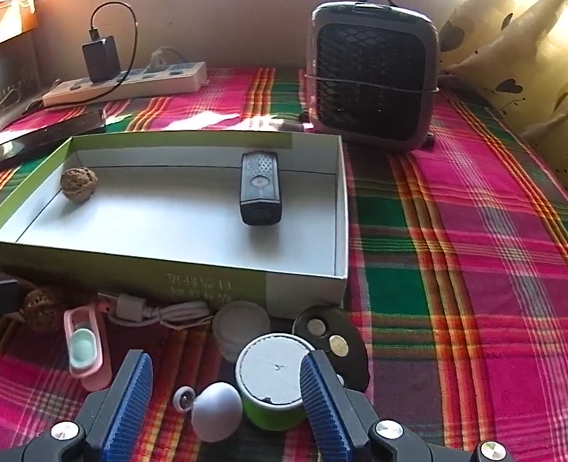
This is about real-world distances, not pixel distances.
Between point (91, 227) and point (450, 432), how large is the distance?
261mm

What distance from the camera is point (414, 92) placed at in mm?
281

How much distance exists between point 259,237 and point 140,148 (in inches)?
5.61

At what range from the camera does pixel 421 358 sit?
0.17 m

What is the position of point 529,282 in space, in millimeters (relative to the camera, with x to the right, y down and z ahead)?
(173, 30, 213)

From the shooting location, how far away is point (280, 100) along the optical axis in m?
0.43

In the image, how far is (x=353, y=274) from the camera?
0.22 metres

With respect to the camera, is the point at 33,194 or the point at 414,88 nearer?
the point at 33,194

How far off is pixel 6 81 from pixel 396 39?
0.64 metres

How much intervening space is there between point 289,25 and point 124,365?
57.0cm

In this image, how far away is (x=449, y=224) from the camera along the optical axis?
0.26 meters

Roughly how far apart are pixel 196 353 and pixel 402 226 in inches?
6.45

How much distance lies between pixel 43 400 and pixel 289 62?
1.877 feet

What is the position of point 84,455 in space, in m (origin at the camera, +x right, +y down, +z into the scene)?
(-0.042, 0.049, 0.061)

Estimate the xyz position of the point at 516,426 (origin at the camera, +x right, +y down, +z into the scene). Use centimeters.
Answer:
(12.3, 9.2, 14.0)

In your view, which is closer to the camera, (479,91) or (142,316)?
(142,316)

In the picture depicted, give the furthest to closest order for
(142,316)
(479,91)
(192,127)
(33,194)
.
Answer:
(479,91) > (192,127) > (33,194) > (142,316)

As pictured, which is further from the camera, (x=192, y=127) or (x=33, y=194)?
(x=192, y=127)

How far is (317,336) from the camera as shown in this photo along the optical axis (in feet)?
0.52

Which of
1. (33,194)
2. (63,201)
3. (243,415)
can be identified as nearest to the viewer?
(243,415)

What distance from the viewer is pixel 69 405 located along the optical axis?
0.468 feet

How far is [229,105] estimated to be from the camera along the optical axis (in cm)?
42.0

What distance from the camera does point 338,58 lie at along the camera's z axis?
0.29 meters
